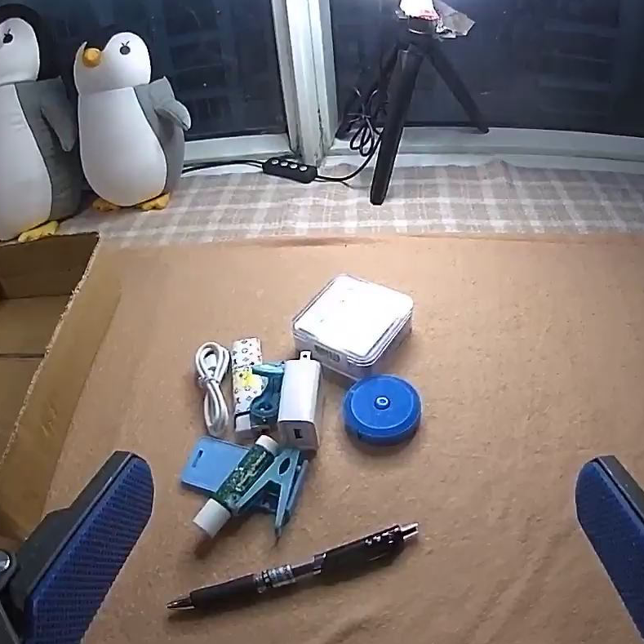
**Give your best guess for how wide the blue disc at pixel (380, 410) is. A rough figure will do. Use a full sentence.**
The breadth of the blue disc at pixel (380, 410) is about 49 millimeters.

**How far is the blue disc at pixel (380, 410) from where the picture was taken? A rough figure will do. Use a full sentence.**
The image puts the blue disc at pixel (380, 410) at a depth of 315 millimeters.

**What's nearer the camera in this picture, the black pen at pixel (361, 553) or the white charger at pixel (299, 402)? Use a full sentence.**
Between the black pen at pixel (361, 553) and the white charger at pixel (299, 402), the one closer to the camera is the black pen.

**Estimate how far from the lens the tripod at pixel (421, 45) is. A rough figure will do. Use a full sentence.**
The distance from the camera to the tripod at pixel (421, 45) comes out to 442 millimeters.

